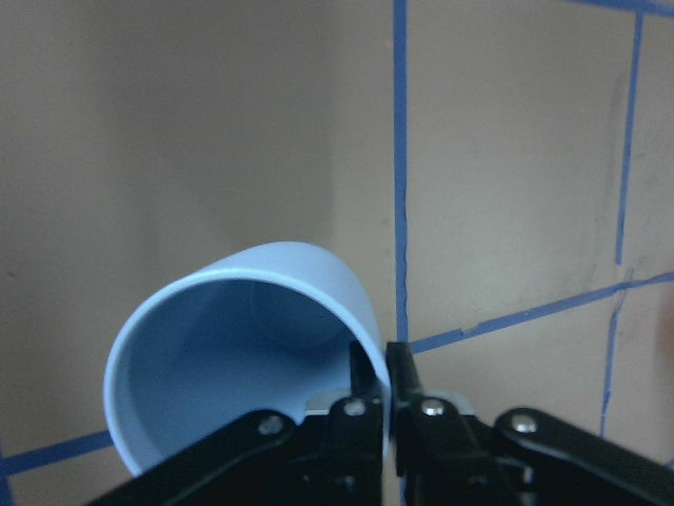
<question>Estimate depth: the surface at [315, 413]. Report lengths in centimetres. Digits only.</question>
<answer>11.3</answer>
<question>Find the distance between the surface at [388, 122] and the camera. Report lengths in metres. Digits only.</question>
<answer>0.301</answer>
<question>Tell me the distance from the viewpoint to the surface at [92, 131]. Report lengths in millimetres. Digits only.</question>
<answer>224</answer>
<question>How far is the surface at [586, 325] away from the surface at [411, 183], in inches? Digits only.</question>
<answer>9.5</answer>
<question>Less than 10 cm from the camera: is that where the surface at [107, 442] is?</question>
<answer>no</answer>
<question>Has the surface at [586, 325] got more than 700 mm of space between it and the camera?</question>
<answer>no</answer>
